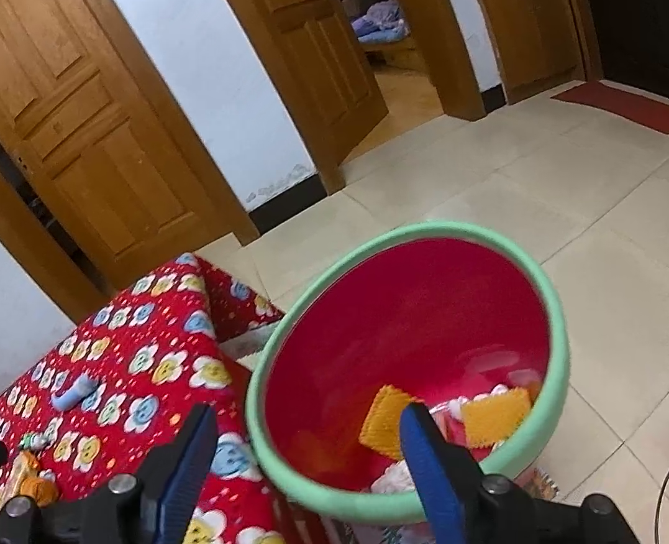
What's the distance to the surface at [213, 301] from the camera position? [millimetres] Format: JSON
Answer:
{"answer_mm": 506}
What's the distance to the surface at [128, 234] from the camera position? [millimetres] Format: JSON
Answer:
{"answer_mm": 1711}
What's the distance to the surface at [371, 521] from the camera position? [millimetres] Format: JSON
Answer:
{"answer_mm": 172}
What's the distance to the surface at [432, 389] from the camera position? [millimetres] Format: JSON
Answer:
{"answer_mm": 444}
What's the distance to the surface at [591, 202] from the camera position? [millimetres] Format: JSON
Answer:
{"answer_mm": 1042}
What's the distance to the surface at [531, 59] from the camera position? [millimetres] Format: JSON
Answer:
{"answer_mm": 1710}
